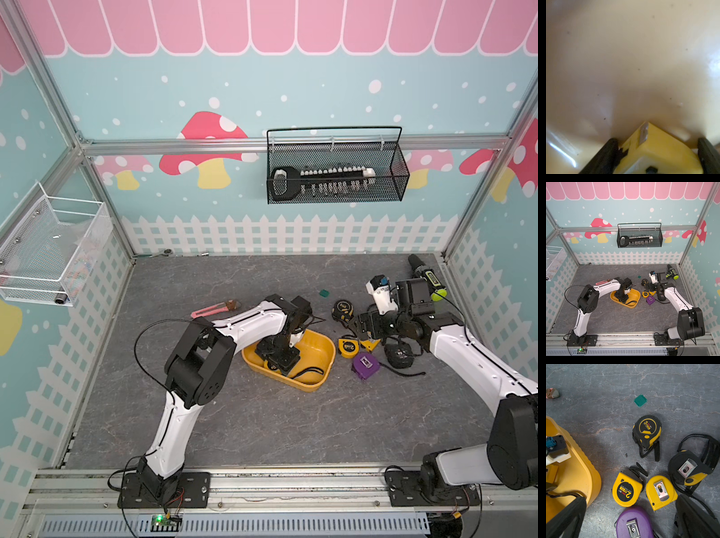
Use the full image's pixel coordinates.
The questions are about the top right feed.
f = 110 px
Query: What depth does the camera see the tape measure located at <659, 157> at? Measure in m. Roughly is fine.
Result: 0.06 meters
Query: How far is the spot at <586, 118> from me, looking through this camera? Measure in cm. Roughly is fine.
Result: 9 centimeters
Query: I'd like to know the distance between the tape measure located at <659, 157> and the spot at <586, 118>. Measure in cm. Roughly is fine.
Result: 6 centimeters
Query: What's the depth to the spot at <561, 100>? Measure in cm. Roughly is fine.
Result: 8 centimeters
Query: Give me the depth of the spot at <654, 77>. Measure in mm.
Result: 64 millimeters
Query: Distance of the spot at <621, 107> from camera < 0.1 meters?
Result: Yes
